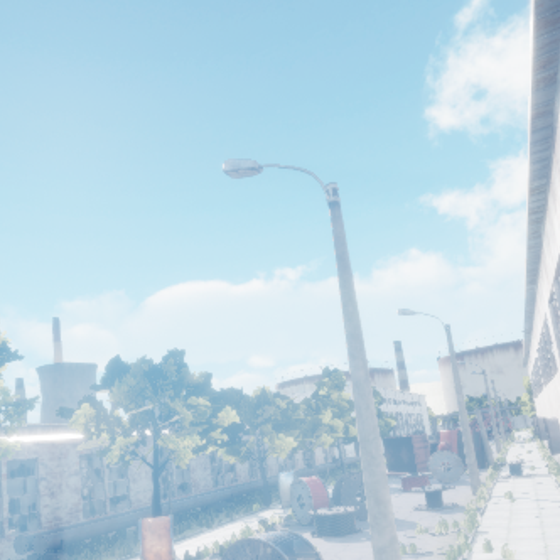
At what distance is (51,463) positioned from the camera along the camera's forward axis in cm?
2322

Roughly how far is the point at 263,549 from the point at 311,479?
1475 centimetres

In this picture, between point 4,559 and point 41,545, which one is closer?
point 41,545

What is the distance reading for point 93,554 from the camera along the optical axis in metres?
18.8

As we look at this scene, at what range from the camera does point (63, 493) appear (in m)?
23.3

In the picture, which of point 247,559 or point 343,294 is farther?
point 343,294

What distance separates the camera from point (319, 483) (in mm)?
23003

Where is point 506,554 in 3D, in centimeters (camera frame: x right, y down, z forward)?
(596, 731, 1395)

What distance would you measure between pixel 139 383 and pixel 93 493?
20.5 meters

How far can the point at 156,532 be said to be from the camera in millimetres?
13292

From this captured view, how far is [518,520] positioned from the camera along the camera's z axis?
19.5 meters

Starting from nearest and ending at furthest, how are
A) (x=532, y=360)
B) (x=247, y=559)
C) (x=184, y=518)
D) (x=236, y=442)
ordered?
1. (x=247, y=559)
2. (x=184, y=518)
3. (x=236, y=442)
4. (x=532, y=360)

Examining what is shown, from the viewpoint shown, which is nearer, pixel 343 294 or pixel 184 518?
pixel 343 294

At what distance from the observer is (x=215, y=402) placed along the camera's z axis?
2241 cm

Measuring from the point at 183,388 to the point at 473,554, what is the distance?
1276 centimetres

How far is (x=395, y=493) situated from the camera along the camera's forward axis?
31.5 metres

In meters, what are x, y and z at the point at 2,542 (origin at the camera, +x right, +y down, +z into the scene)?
(-11.38, 10.71, 19.79)

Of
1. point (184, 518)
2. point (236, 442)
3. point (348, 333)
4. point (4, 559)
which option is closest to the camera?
point (348, 333)

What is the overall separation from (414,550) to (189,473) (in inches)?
811

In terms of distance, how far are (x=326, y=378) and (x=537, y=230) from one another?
3251 centimetres

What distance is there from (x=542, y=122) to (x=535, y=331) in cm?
2622

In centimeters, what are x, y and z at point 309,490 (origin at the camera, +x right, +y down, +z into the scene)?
(123, 916, 2248)

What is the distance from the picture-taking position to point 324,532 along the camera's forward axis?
64.5ft
